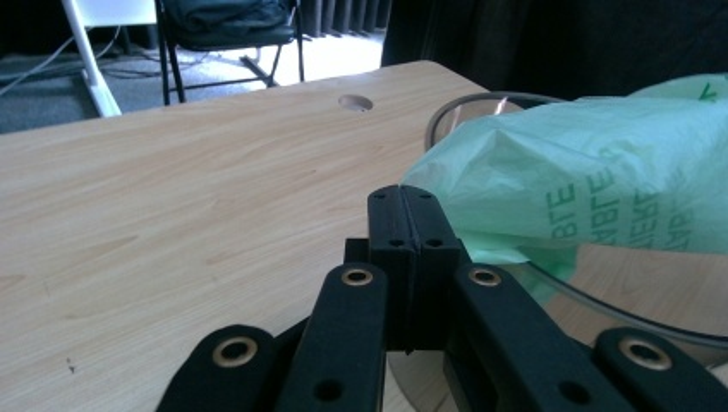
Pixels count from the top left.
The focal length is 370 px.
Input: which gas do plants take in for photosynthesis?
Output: carbon dioxide
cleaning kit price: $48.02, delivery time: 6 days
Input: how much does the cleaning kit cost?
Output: $48.02
Input: Compute the norm of the vector from the bag near (593, 184) to the point at (150, 194).
Output: Estimated: 34.7 cm.
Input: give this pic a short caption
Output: robot gripper over a wooden table
Input: How far into the scene is the bag near (593, 184), counting from the camera?
Output: I'd say 10.2 cm.
Input: What depth would a depth sensor at the camera report for the point at (327, 93)?
Output: It's about 53.8 cm away.
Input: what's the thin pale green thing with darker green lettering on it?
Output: a plastic-like bag
Input: What is the distance between the camera and the point at (150, 194)?
Output: 33.5 cm.
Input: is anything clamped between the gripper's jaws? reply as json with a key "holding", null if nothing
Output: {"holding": null}
